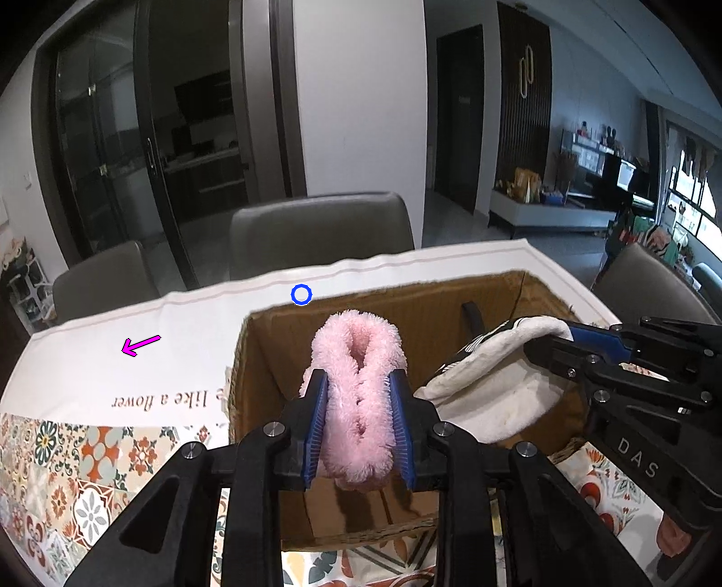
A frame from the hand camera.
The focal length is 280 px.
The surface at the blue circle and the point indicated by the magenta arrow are 34.0 cm apart.
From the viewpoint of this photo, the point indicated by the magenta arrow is 34.9 cm away.
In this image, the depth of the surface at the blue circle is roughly 44.5 cm.
